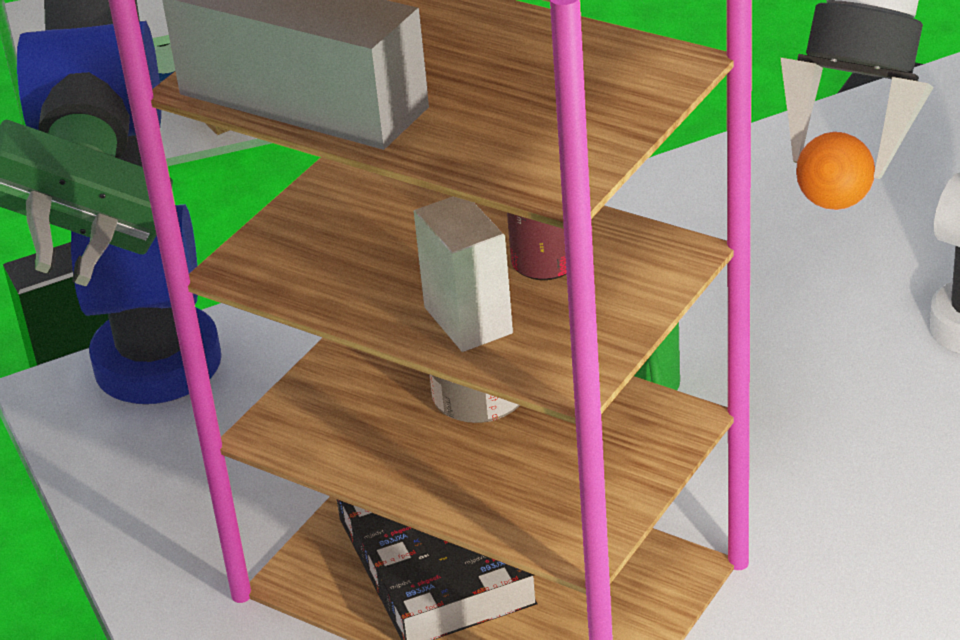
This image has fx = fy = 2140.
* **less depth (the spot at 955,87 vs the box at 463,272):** box at 463,272
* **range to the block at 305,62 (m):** 1.5
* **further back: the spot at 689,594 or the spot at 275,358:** spot at 275,358
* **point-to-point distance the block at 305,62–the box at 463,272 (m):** 0.2
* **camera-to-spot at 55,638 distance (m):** 2.9
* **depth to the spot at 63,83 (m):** 1.8
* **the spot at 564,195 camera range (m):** 1.4
